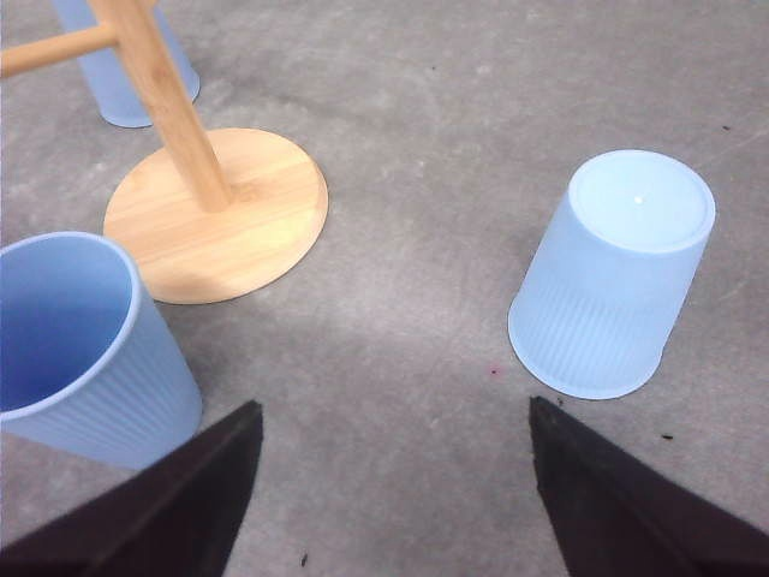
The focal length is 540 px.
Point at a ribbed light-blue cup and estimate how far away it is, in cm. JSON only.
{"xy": [598, 299], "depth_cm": 23.6}
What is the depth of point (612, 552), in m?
0.09
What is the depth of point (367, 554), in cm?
25.5
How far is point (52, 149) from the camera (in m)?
0.44
